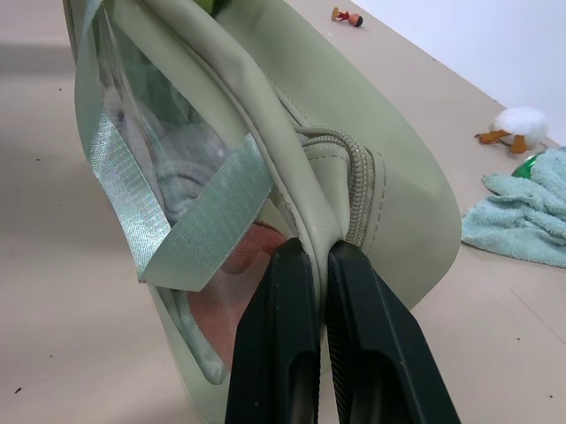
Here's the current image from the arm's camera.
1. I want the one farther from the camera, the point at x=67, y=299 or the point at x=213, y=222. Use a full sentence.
Measured from the camera, the farther of the point at x=67, y=299 and the point at x=213, y=222 is the point at x=67, y=299.
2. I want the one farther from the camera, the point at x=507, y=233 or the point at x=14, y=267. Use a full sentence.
Measured from the camera, the farther of the point at x=507, y=233 and the point at x=14, y=267 is the point at x=507, y=233.
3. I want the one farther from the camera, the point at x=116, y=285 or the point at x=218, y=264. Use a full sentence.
Measured from the camera, the farther of the point at x=116, y=285 and the point at x=218, y=264 is the point at x=116, y=285.
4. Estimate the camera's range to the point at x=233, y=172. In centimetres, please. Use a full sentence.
In this image, the depth of the point at x=233, y=172 is roughly 10.2 centimetres.
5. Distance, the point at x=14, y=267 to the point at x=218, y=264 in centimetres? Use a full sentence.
The distance of the point at x=14, y=267 from the point at x=218, y=264 is about 16.0 centimetres.
